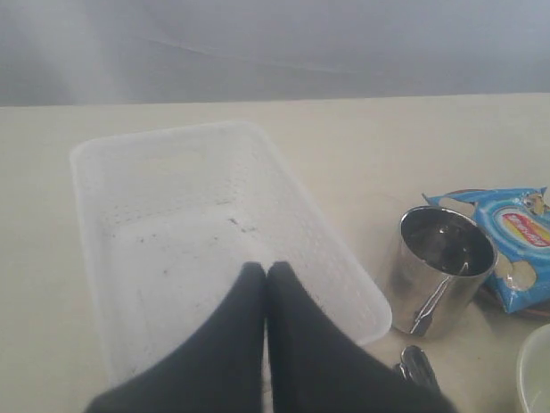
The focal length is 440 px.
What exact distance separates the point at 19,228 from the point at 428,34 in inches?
28.92

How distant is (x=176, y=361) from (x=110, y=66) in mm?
778

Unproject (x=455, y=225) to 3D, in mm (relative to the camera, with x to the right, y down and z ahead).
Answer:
(133, 14, 328)

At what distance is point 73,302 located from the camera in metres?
0.342

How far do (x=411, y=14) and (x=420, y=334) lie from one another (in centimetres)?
62.5

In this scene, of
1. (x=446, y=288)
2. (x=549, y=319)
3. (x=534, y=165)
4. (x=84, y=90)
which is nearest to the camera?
(x=446, y=288)

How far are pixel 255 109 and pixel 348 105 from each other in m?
0.130

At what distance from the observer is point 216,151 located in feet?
1.261

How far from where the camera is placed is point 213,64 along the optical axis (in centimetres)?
78.8

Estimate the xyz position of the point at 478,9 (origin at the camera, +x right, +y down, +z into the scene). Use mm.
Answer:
(362, -351, 779)

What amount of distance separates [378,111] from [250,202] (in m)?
0.268

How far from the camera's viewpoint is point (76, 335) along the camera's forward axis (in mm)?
323

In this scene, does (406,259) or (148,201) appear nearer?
(406,259)

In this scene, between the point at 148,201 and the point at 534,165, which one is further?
the point at 534,165

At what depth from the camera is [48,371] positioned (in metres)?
0.303

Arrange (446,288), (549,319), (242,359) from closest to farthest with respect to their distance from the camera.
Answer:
(242,359)
(446,288)
(549,319)

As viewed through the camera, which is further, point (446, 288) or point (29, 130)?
point (29, 130)

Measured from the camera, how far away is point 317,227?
1.043ft

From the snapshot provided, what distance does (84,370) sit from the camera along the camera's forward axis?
1.001ft

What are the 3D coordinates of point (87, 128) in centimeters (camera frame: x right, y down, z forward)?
(-21.6, -9.0, 50.2)

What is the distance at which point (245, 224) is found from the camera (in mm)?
408

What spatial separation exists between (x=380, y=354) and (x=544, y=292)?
138 millimetres

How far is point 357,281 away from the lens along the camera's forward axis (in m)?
0.283
